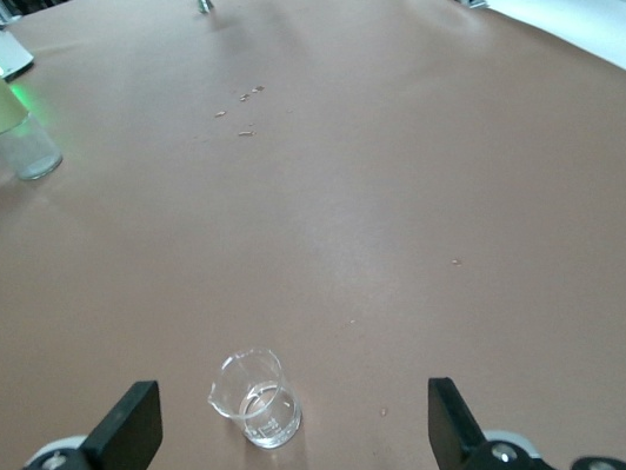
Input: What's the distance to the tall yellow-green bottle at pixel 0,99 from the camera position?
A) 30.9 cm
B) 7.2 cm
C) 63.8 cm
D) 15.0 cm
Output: C)
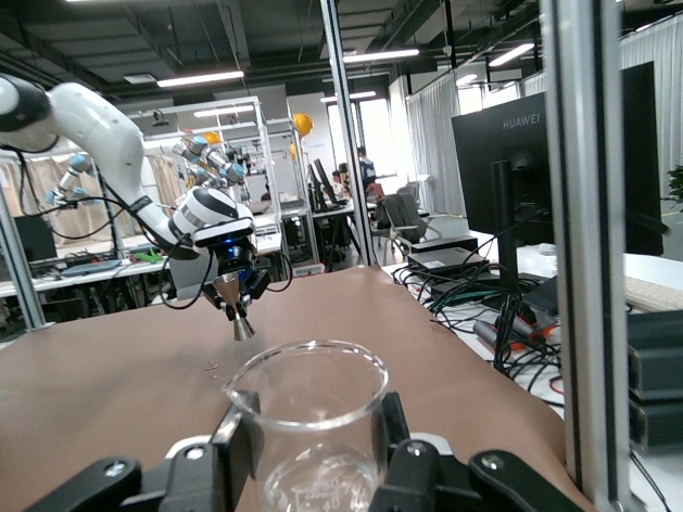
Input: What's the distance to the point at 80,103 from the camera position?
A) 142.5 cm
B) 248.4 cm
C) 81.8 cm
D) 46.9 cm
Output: C)
